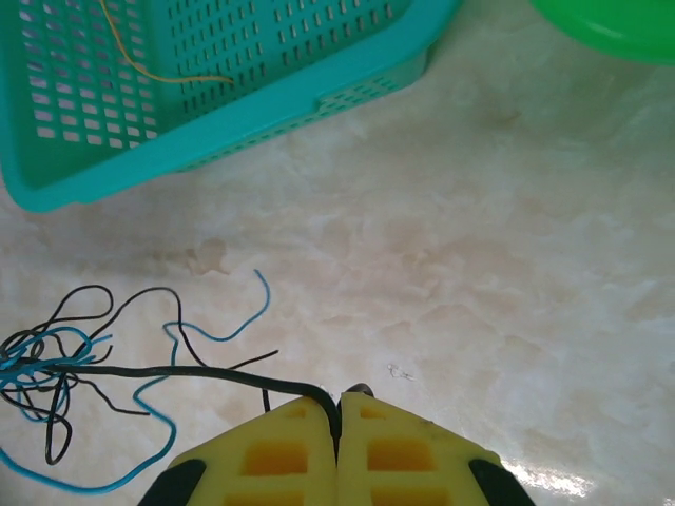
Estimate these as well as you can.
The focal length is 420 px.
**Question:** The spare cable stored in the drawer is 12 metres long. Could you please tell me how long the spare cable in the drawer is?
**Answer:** 12 metres

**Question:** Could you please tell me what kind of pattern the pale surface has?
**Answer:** It has a mottled, marble-like pattern in cream and light brown.

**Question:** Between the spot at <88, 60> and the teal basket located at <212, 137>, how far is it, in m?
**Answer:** 0.176 m.

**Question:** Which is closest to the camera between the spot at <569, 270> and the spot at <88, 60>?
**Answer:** The spot at <569, 270>.

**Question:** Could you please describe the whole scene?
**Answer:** A yellow gripper reaches in from the bottom of the view, with a black wire between its fingers. A tangle of black and blue wires lies to the left on a pale, shiny surface. A teal plastic basket with a yellow wire in it sits at the upper left, and part of a bright green object shows at the upper right.

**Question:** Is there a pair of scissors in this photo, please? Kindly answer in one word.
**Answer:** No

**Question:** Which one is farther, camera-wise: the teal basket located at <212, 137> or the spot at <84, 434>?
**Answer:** The spot at <84, 434>.

